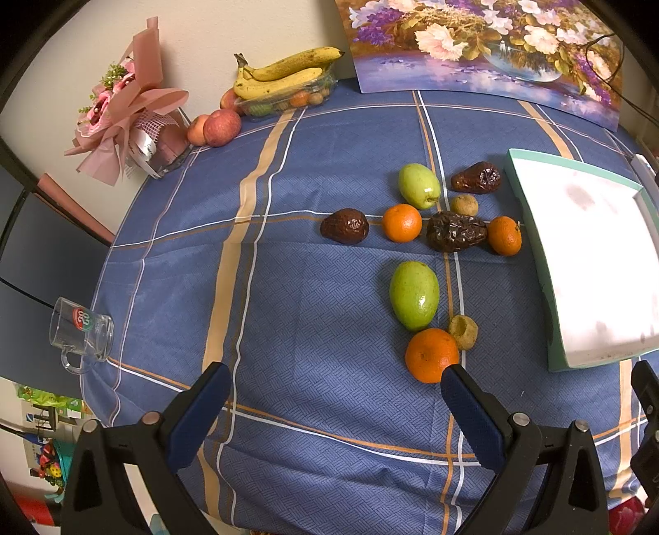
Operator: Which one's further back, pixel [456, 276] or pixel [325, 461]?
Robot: Pixel [456, 276].
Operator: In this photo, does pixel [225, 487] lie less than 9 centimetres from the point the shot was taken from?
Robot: No.
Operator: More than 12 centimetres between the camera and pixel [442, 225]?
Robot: Yes.
